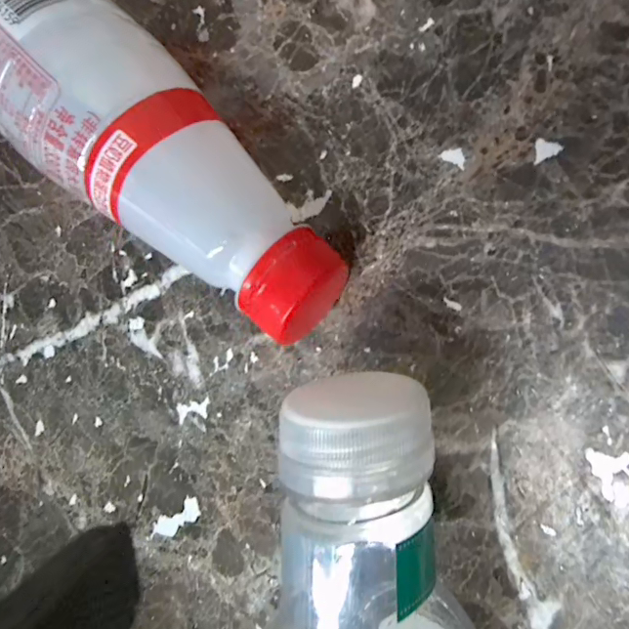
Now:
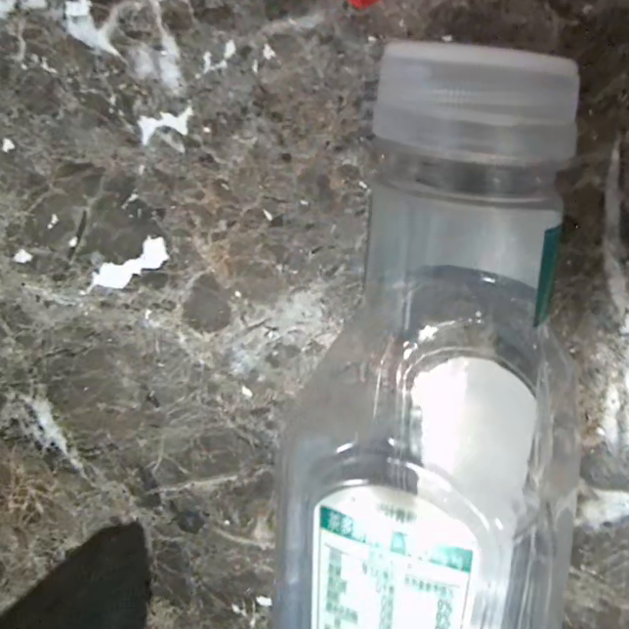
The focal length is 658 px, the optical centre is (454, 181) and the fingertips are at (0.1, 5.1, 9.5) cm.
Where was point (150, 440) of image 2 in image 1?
out of view
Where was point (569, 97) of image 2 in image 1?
[410, 434]
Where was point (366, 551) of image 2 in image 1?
out of view
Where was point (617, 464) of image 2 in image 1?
out of view
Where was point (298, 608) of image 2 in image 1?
out of view
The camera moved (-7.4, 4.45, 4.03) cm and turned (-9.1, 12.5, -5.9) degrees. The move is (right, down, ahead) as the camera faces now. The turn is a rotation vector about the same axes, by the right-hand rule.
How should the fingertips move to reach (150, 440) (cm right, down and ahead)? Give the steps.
In image 1: out of view, so can't triangulate
Depth ~ 20.8 cm
Right of the camera ~ -9.6 cm
Down from the camera ~ 7.6 cm
Offset = (right, down, depth) - fingertips = (-9.6, 7.6, 20.8) - (0.1, 5.1, 9.5) = (-9.7, 2.5, 11.3) cm
Is that point where the fingertips would close? no
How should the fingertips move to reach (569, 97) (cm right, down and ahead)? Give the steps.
In image 1: (410, 434)
Lens distortion: small
With the camera's turn undone = (410, 434) rotated by (9.1, -12.5, 5.9) degrees = (246, 315)
Parallax in x = 246 - 569 = -323 px
Pixels from centre = 246 - 454 = -208 px
Depth = (focal length * move right - pixels from centre * move ahead) / parallax = (658 * (-7.4) - (-208) * 4.03) / (-323) = (-4869.2 - (-838.24)) / (-323) = -4030.96 / (-323) = 12.5 cm
Right of the camera = (x - centre x) * depth / focal length = (569 - 454) * 12.5 / 658 = 2.2 cm
Down from the camera = (y - centre y) * depth / focal length = (97 - 181) * 12.5 / 658 = -1.6 cm
Offset = (right, down, depth) - fingertips = (2.2, -1.6, 12.5) - (0.1, 5.1, 9.5) = (2.1, -6.7, 3.0) cm
Is that point where the fingertips would close? no
